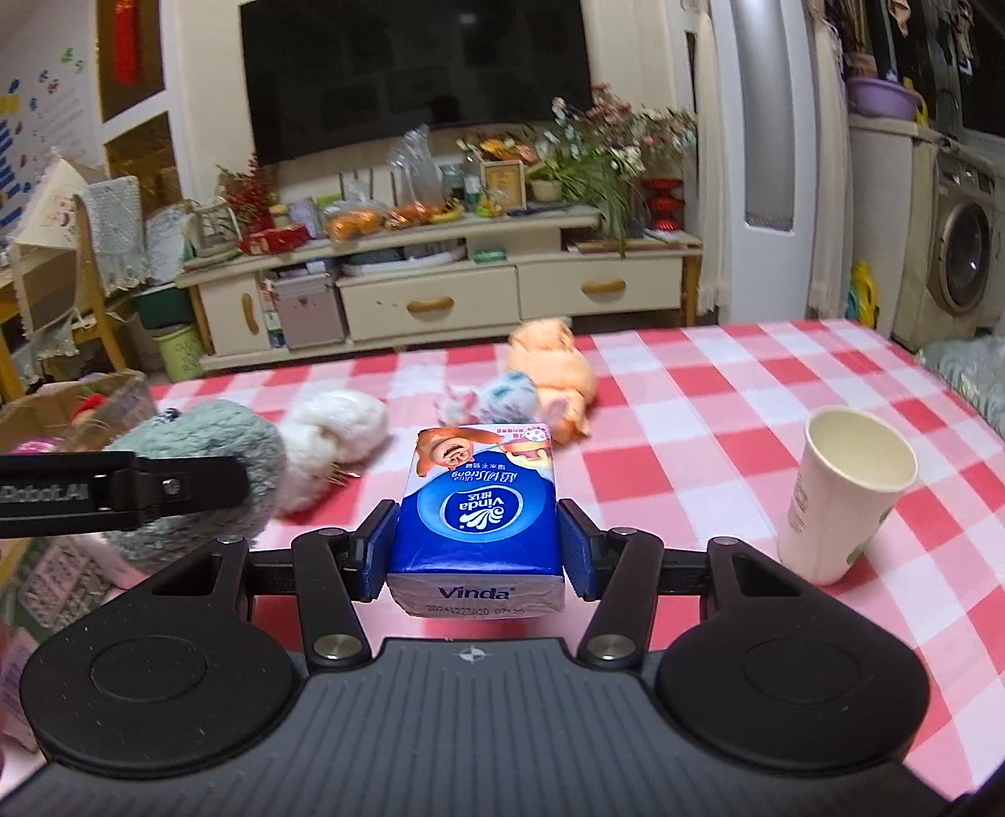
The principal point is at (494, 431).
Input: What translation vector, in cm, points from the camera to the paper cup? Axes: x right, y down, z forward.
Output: (15.4, 4.1, 15.6)
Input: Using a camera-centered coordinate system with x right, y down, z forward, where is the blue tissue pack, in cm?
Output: (0.0, 3.6, 10.9)
